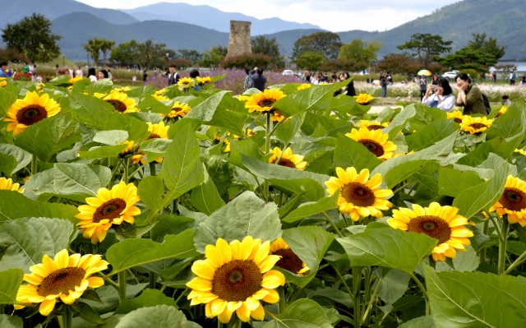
Operator: At what distance from the camera does the sunflower center disc at <237, 280> appear (cm)? Roughly is fine. Don't use digits.
Robot: seventy-seven centimetres
Operator: what is distance between the sunflower center disc at <237, 280> and the sunflower bloom facing camera at <60, 279>
(in cm) Roughly is fine. Don't use digits.
Robot: twenty-seven centimetres
Operator: Give me the depth of the sunflower at <236, 279>. (in cm) Roughly is fine. Don't use digits.
Robot: seventy-seven centimetres
Operator: what depth is the sunflower bloom facing camera at <60, 279> at
(in cm) Roughly is fine. Don't use digits.
Robot: seventy-eight centimetres
Operator: Give the depth of the spot at pixel <0, 230> relative to the camera. (in cm) Roughly is fine. Don't use digits.
Robot: eighty-one centimetres
